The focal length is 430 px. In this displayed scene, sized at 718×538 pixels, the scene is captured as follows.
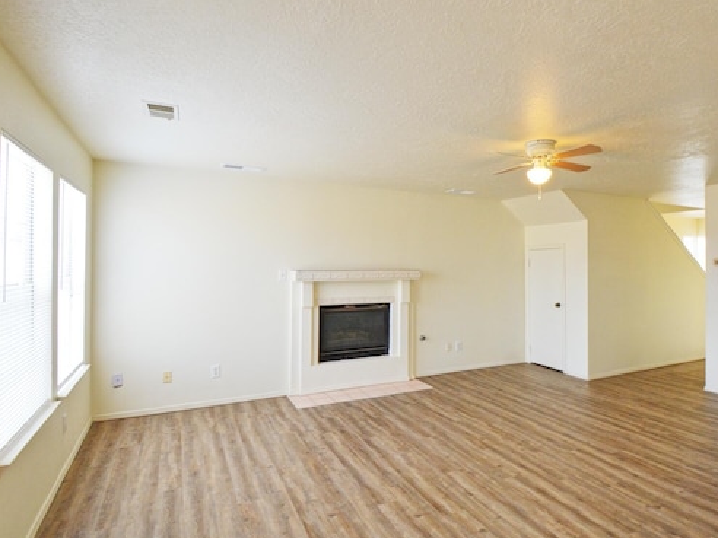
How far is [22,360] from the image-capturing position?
98.2 inches

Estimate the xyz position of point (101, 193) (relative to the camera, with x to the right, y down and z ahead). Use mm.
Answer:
(-2464, -739, 4335)

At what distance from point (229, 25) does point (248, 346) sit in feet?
12.1

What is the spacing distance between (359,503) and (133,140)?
10.5ft

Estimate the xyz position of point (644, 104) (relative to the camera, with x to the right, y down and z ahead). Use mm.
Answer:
(1694, -978, 2359)

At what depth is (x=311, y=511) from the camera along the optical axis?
274cm

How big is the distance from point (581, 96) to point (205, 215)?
378 cm

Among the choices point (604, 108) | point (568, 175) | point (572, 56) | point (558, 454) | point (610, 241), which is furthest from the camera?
point (610, 241)

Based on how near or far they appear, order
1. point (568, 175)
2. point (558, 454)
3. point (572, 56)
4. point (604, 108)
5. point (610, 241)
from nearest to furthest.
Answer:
point (572, 56) → point (604, 108) → point (558, 454) → point (568, 175) → point (610, 241)

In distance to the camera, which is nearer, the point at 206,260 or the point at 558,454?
the point at 558,454

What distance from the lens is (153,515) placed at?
9.05 ft

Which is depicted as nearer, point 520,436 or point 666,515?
point 666,515

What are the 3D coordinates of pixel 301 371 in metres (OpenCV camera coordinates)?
(-0.64, 1.18, 5.04)

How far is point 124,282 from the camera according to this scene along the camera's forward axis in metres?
4.43

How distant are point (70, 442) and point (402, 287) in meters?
3.59

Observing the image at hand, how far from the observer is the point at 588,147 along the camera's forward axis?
274cm

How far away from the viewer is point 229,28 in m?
1.81

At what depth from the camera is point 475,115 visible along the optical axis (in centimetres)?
268

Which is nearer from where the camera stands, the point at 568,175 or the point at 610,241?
the point at 568,175

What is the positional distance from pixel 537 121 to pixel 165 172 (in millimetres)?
3651

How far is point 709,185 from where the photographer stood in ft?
15.6

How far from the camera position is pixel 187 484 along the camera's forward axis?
3.11 m

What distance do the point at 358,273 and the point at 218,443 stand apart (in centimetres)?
234
